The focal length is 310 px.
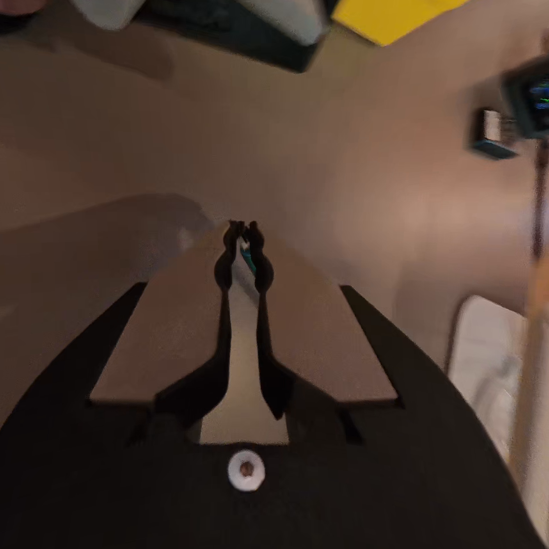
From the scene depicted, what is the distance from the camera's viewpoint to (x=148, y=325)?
79mm

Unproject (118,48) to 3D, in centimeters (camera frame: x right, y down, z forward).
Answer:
(-8.5, -12.2, 15.4)

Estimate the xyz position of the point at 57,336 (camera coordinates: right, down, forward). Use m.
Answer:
(-0.109, 0.030, 0.148)

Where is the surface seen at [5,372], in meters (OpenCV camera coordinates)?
(-0.127, 0.045, 0.138)

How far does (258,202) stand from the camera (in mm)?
204

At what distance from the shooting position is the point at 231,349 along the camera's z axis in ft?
0.65

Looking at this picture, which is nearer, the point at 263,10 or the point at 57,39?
the point at 263,10

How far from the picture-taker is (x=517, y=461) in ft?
0.71

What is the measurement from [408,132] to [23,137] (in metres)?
0.28

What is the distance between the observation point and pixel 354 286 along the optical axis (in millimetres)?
251

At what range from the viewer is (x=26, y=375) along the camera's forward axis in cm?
14.3

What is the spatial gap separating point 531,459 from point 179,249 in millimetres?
239

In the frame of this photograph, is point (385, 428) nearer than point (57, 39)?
Yes

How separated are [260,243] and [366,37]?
0.23 meters

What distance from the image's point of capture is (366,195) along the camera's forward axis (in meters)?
0.25

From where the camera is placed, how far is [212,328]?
0.263 ft

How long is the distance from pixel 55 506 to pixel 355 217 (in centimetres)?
23.7

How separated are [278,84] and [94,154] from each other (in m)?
0.13

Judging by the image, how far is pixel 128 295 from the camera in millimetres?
87

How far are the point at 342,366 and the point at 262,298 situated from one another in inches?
1.35
